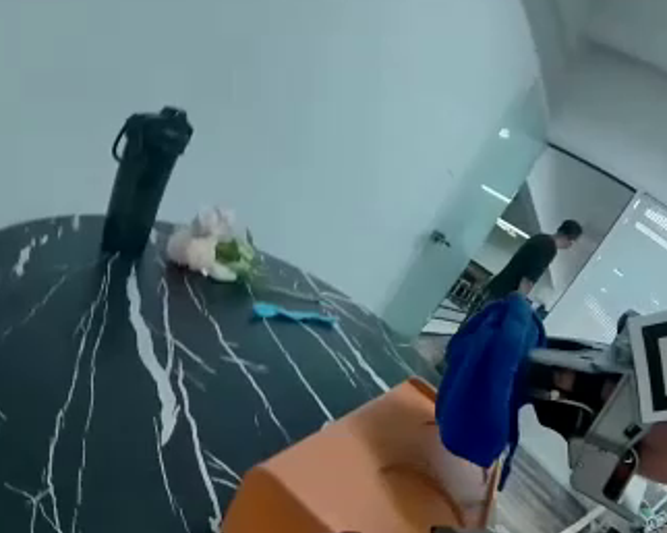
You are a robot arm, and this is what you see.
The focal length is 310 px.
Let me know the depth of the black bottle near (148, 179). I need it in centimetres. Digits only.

44.8

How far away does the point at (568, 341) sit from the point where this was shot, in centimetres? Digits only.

21.8

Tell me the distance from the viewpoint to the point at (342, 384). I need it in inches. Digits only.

15.7

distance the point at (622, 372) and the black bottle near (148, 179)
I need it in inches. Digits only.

22.4

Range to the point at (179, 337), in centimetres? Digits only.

33.8

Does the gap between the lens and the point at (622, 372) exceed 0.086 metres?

Yep

